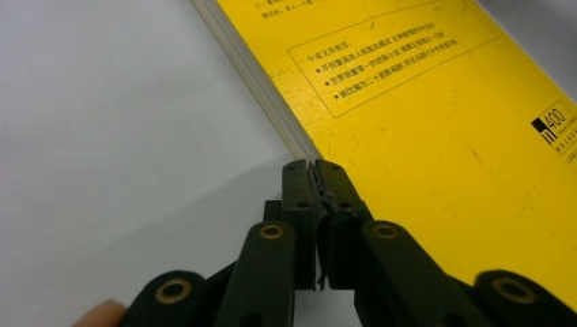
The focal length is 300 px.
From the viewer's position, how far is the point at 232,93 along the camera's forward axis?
0.11 metres

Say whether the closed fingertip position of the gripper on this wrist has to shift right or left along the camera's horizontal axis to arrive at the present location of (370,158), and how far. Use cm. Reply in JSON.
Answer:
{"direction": "right", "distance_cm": 2.1}

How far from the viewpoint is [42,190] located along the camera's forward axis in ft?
0.27

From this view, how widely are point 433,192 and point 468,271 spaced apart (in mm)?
30

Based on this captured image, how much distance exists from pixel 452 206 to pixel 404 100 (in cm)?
5.1

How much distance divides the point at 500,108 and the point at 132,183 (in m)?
0.18

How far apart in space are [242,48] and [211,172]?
5.4 cm

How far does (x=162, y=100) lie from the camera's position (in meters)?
0.10

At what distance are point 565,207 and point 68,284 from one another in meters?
0.19

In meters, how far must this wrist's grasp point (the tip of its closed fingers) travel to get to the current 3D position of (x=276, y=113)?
0.03

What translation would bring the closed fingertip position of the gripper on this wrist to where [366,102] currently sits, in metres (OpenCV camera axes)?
(0.023, -0.032, 0.013)

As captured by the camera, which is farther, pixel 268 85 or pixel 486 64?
pixel 486 64

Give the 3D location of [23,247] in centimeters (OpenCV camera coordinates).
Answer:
(-6.7, 2.1, 7.4)

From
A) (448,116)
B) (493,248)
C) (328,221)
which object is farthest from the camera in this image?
(448,116)

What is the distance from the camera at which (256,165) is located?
0.10 metres

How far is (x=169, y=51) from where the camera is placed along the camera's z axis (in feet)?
0.36

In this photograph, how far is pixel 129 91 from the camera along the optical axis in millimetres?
97

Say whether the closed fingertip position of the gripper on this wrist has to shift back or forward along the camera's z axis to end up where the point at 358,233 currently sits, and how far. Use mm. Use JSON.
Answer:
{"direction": "back", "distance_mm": 44}

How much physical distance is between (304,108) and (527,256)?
0.11 m

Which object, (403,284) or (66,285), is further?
(66,285)

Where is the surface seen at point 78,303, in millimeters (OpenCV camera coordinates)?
(-52, 35, 73)

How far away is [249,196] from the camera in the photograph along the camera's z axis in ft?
0.32

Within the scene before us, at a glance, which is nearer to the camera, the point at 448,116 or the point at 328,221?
the point at 328,221

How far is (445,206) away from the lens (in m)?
0.11

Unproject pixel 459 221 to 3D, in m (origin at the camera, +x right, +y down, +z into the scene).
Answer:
(0.067, 0.023, 0.113)

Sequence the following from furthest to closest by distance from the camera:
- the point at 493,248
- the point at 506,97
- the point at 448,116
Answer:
the point at 506,97 → the point at 448,116 → the point at 493,248

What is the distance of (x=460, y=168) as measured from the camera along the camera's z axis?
0.415ft
